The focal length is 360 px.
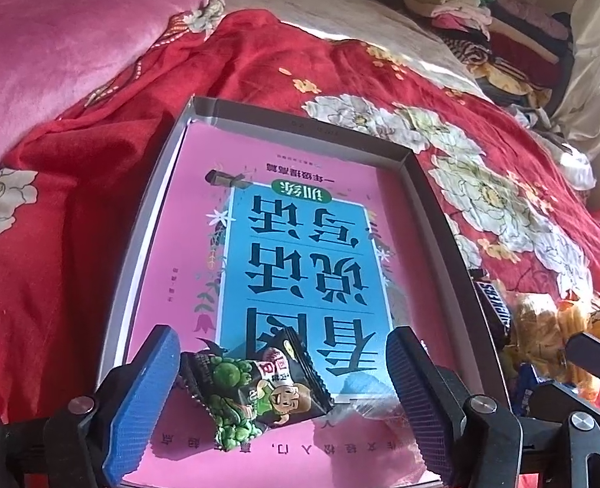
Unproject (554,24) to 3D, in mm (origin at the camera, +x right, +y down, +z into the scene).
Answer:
(1403, -1173, 1347)

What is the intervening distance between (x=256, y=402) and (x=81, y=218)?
178 millimetres

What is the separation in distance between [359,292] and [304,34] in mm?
561

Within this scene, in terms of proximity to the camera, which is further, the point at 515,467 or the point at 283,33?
the point at 283,33

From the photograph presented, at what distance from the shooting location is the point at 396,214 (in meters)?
0.322

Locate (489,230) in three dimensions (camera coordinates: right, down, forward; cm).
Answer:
(20.4, -1.4, 35.4)

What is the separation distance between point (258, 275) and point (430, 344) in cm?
12.8

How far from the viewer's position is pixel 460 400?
79 mm

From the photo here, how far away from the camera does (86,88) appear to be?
0.950ft

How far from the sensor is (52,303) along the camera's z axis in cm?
17.8

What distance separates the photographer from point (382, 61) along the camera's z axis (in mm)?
609

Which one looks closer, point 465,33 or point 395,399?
point 395,399

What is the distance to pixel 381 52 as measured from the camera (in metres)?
0.628

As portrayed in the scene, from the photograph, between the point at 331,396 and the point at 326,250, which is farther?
the point at 326,250

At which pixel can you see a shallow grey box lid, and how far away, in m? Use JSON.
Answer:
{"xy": [152, 210], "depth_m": 0.222}

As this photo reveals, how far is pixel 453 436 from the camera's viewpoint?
0.070 meters

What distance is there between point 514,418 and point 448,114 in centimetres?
60.1

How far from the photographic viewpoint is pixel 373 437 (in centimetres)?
18.3
